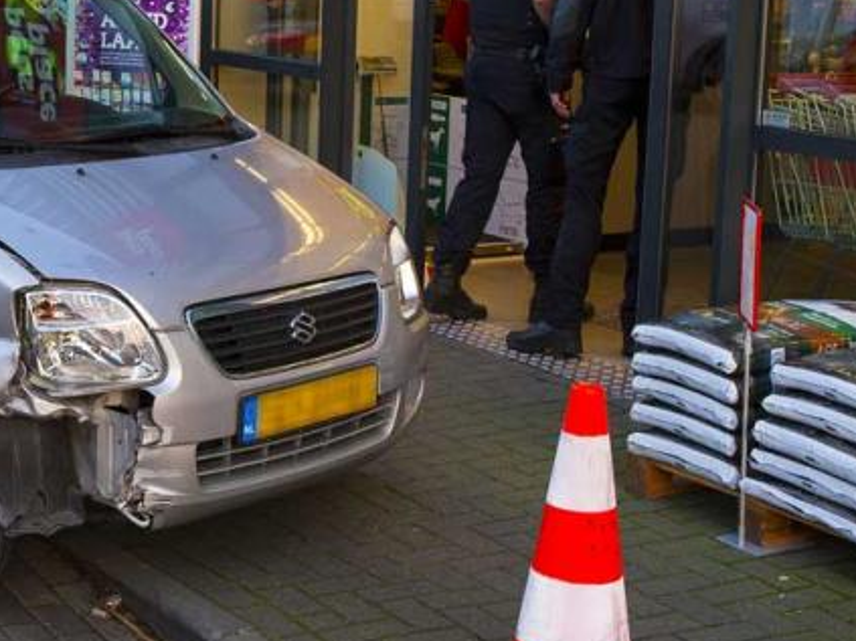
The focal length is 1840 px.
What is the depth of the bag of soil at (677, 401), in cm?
568.4
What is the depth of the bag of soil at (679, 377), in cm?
560.9
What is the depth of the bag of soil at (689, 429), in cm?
568.8
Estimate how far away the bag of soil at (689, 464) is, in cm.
570.7
